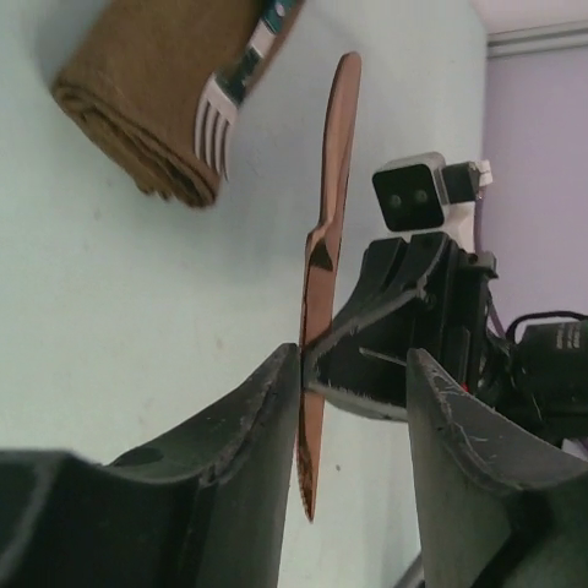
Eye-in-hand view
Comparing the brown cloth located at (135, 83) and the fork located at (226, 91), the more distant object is the fork.
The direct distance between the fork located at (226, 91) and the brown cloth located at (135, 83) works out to 6.4 centimetres.
